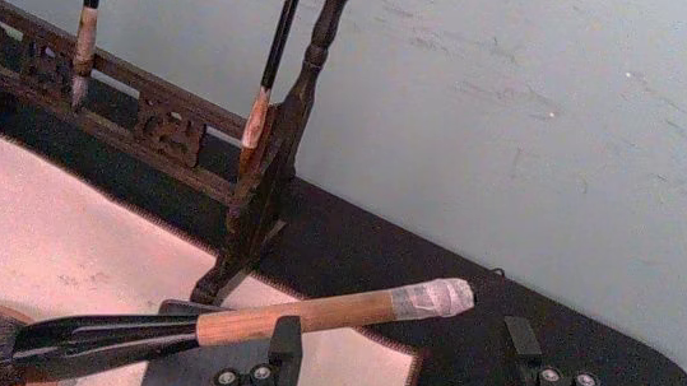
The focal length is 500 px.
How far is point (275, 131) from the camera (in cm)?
29.4
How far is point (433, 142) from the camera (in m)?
0.45
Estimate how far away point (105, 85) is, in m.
0.49
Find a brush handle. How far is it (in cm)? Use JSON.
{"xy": [440, 297], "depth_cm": 20.4}
